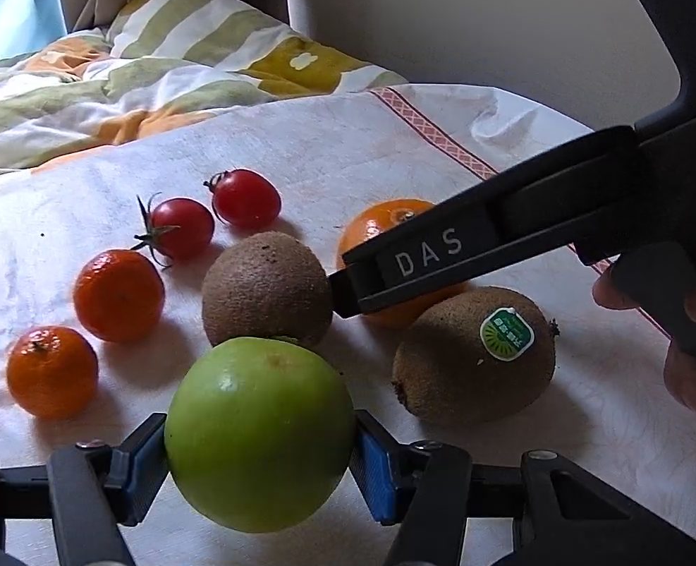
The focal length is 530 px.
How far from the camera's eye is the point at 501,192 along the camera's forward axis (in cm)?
11.3

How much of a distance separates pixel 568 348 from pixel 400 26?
100.6cm

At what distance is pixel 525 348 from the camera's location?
0.180 m

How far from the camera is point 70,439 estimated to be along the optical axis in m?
0.173

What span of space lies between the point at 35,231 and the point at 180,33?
872 millimetres

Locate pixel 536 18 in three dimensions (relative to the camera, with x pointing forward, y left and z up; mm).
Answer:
(764, -332, 437)

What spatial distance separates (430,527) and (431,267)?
69 mm

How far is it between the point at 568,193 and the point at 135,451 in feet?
0.366

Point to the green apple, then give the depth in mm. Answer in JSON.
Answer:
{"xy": [261, 437], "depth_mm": 112}

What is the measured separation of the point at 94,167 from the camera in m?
0.316

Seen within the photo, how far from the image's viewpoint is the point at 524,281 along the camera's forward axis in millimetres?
261

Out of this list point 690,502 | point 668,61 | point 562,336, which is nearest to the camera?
point 690,502

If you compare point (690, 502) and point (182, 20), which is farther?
point (182, 20)

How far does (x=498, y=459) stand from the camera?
0.606 ft

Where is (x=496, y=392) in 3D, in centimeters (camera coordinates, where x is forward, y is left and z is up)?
(17.5, -5.2, -3.7)

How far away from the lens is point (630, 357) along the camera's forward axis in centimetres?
22.7

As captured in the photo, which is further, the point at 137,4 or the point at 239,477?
the point at 137,4

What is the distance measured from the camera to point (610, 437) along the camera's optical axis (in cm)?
19.4
